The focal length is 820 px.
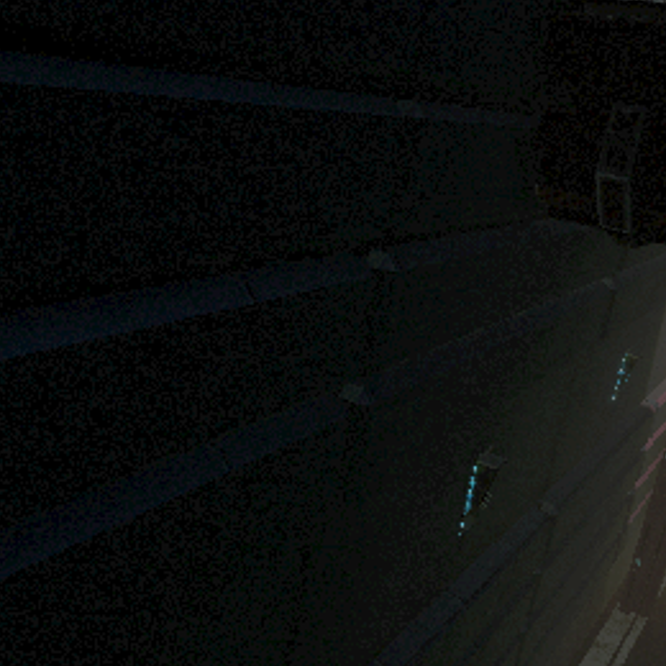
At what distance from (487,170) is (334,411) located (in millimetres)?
2134

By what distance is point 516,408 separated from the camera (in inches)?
355

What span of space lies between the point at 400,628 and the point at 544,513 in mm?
3819

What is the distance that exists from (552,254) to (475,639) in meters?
4.61

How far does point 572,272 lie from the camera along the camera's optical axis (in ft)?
27.9

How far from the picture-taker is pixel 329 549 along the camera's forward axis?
6102mm

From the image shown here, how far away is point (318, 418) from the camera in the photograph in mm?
5003

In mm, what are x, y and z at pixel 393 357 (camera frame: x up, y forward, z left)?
(-148, 5517, -397)

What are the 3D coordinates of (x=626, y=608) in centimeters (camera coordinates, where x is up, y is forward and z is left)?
(-638, 1987, -684)

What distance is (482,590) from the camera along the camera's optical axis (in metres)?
9.32

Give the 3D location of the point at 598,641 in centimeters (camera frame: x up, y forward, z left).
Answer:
(-674, 1870, -581)

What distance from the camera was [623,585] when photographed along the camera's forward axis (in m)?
21.1

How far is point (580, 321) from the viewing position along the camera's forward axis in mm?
9322

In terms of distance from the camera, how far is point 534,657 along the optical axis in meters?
12.9

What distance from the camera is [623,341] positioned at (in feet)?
41.7
